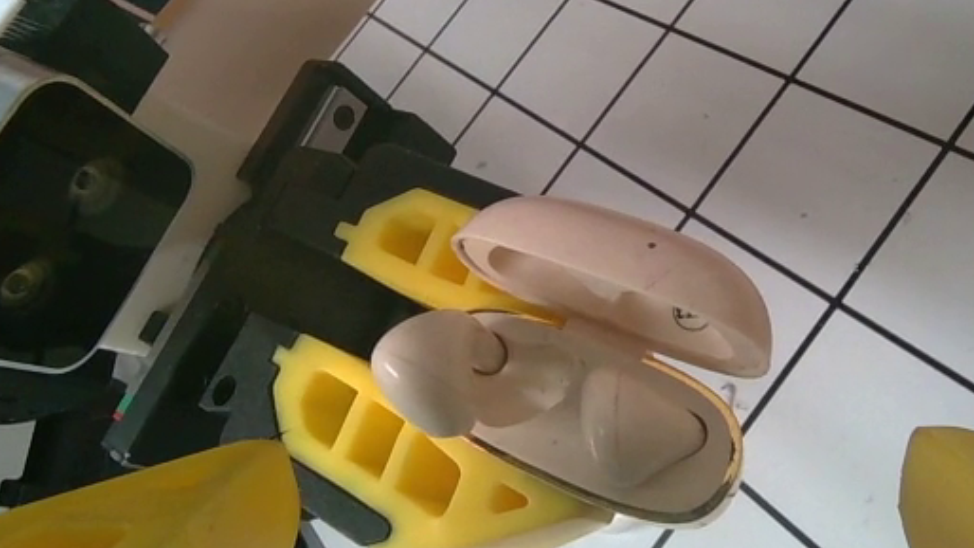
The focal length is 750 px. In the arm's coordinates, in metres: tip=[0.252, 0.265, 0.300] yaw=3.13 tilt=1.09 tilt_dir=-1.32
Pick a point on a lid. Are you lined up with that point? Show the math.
Lid: at (605, 266)
Where the gripper would land if it went straight down: (652, 498)
Error right in the image ≈ 0.002 m
Error up in the image ≈ 0.029 m
Image right, in the arm's axes = (cos(yaw), sin(yaw)) = (cos(3.13), sin(3.13)) = (-1.000, 0.012)
Image up, in the arm's axes = (-sin(yaw), cos(yaw)) = (-0.012, -1.000)
Move = error right × image right + error up × image up = 0.002 × (-1.000, 0.012) + 0.029 × (-0.012, -1.000) = (-0.002, -0.029) m
Target = tip + move = (0.252, 0.265) + (-0.002, -0.029) = (0.250, 0.236) m
Distance to move = √((-0.002)² + (-0.029)²) = 0.029 m
Lined up (within 0.02 m)? 0.029 ≥ 0.02, so no
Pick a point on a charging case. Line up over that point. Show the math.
Charging case: at (639, 292)
Where the gripper would land if it went straight down: (652, 498)
Error right in the image ≈ 0.006 m
Error up in the image ≈ 0.026 m
Image right, in the arm's axes = (cos(yaw), sin(yaw)) = (cos(3.13), sin(3.13)) = (-1.000, 0.012)
Image up, in the arm's axes = (-sin(yaw), cos(yaw)) = (-0.012, -1.000)
Move = error right × image right + error up × image up = 0.006 × (-1.000, 0.012) + 0.026 × (-0.012, -1.000) = (-0.006, -0.026) m
Target = tip + move = (0.252, 0.265) + (-0.006, -0.026) = (0.246, 0.239) m
Distance to move = √((-0.006)² + (-0.026)²) = 0.027 m
Lined up already (within 0.02 m)? 0.027 ≥ 0.02, so no
